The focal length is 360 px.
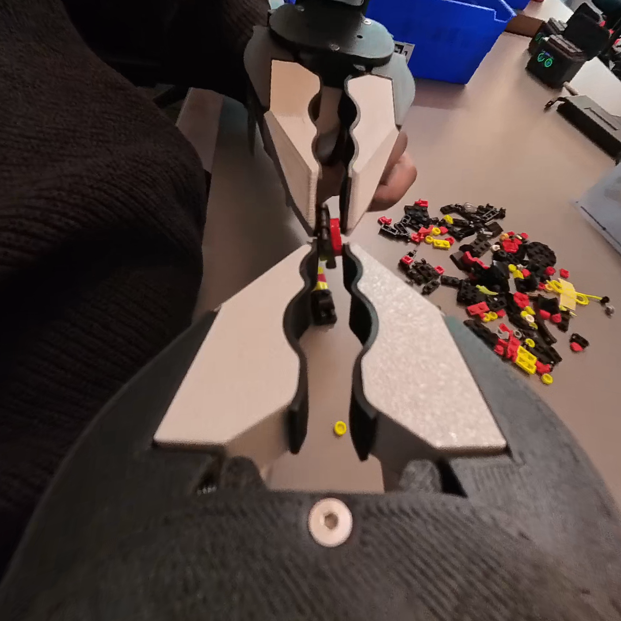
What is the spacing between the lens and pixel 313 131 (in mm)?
155

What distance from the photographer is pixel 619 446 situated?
0.874 ft

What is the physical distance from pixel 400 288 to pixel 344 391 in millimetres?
162

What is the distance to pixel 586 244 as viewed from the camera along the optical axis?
0.375 metres

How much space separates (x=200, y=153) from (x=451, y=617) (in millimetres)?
375

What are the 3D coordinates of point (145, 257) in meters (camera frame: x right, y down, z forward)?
(-0.093, -0.032, 0.206)

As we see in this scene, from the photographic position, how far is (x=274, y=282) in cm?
10.7

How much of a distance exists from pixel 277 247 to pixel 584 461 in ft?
0.868

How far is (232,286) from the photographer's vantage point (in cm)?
27.8

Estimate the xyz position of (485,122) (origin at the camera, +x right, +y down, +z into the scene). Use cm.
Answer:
(25.1, -27.3, 46.8)

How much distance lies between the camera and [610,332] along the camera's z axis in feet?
1.049

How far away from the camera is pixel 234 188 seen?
0.326m

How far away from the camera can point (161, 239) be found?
20.5cm

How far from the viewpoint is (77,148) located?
0.187m

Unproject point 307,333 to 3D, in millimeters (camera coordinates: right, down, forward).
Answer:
(-1, 14, 270)

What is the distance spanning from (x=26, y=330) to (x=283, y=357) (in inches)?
5.71

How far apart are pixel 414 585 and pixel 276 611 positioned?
0.017m

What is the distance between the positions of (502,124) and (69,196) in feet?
1.789
